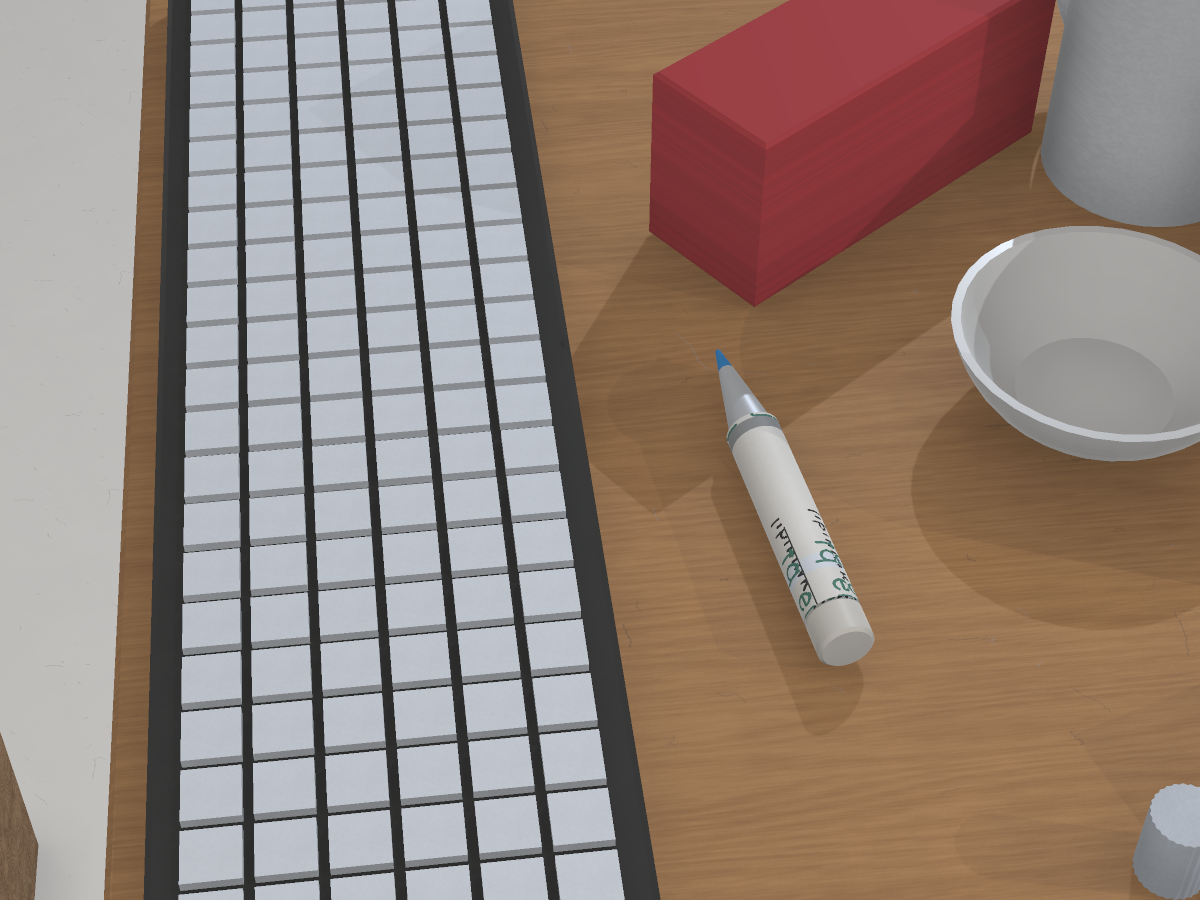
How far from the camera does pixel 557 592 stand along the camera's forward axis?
605 millimetres

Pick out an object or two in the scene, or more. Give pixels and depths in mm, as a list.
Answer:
- marker [793,526]: 624 mm
- keyboard [373,479]: 639 mm

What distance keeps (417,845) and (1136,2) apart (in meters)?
0.35

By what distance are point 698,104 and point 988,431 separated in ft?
0.45

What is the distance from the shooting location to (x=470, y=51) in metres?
0.78

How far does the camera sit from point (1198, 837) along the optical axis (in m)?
0.54

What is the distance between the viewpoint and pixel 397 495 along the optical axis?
0.63 meters

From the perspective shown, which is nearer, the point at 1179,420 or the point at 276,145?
the point at 1179,420

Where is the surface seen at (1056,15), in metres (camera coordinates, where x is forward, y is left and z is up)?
(0.828, -0.177, 0.168)

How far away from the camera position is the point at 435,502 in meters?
0.63

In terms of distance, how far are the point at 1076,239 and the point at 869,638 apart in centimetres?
17.0

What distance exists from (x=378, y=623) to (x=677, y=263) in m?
0.19

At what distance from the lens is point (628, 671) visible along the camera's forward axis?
608 mm

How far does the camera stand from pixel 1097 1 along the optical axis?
697 millimetres

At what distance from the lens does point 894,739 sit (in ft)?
1.94

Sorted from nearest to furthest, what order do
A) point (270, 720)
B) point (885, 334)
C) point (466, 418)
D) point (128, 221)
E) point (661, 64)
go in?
point (270, 720)
point (466, 418)
point (885, 334)
point (661, 64)
point (128, 221)

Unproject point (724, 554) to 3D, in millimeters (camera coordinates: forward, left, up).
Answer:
(638, -37, -31)

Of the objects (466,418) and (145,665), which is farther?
(466,418)
